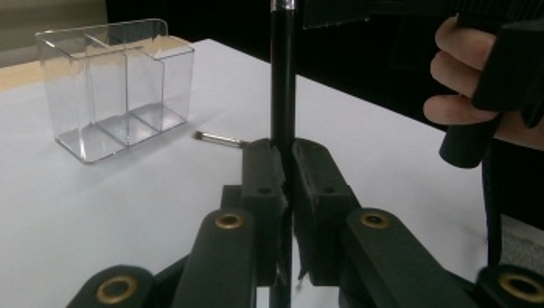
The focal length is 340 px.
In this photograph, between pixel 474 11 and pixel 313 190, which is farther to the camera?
pixel 474 11

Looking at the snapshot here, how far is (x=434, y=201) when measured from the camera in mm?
360

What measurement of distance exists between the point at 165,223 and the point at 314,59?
0.782m

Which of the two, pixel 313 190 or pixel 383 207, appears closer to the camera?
pixel 313 190

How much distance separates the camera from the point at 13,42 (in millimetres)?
1283

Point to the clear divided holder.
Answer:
(114,89)

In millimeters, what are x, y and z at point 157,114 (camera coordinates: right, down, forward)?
(-115, -40, 331)

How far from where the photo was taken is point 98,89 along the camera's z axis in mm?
260

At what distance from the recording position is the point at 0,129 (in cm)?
30.0

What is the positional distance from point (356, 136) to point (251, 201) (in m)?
0.385

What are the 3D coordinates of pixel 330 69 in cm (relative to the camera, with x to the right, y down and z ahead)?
(15.8, -23.3, 93.2)

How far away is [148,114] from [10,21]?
4.523ft

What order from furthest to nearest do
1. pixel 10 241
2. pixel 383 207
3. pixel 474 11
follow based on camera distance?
pixel 383 207, pixel 10 241, pixel 474 11

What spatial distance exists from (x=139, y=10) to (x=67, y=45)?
3.604ft

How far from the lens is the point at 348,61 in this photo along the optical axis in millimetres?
895

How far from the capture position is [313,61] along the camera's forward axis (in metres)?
0.950

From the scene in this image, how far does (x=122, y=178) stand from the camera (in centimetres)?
28.6

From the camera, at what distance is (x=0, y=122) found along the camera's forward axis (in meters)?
0.309
